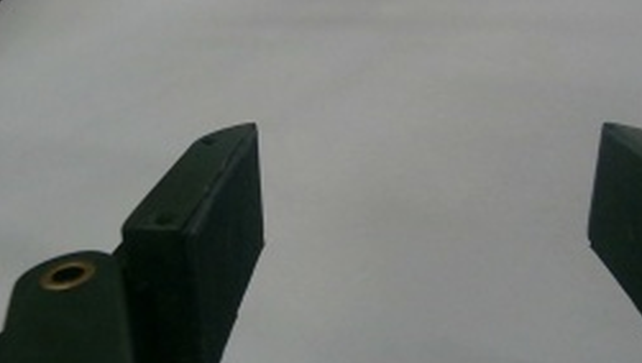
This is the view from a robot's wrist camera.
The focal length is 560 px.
### depth from camera for point 285,8
I need it in centimetres. Roughly is fine. Return JSON.
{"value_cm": 30}

### Which is at a greater distance from the camera, point 454,272 or point 336,62? Return JSON.
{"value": "point 336,62"}

### How far off is point 461,249 from whoever took this picture in centimetres? Roughly is fine. Return JSON.
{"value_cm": 19}

